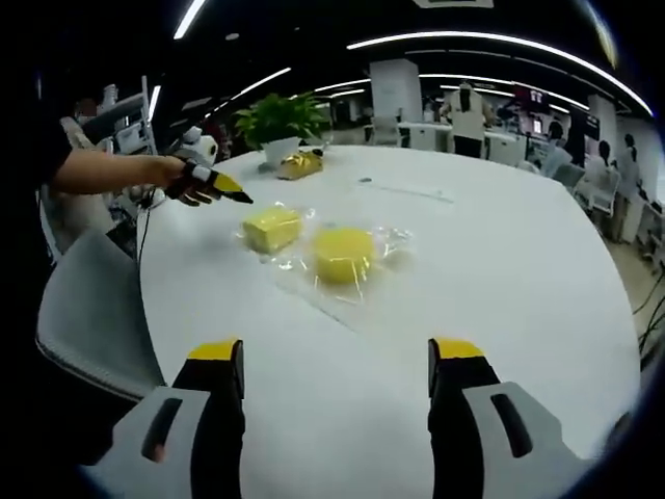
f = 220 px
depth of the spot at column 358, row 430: 11.9cm
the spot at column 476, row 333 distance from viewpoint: 17.1cm
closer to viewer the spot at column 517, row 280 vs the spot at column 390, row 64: The spot at column 517, row 280
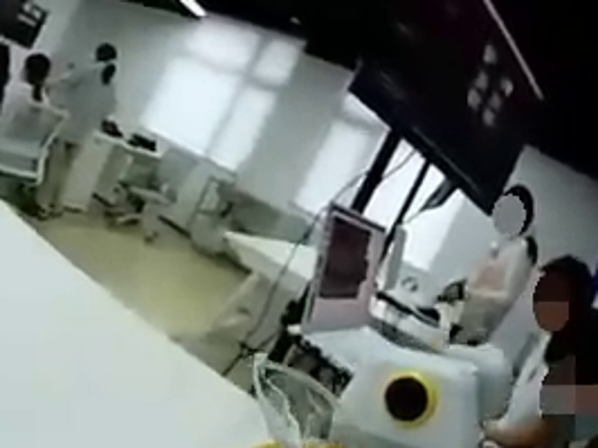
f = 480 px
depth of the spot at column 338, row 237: 90.0cm
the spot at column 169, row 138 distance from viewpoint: 526.7cm
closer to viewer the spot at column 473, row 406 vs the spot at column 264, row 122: The spot at column 473, row 406
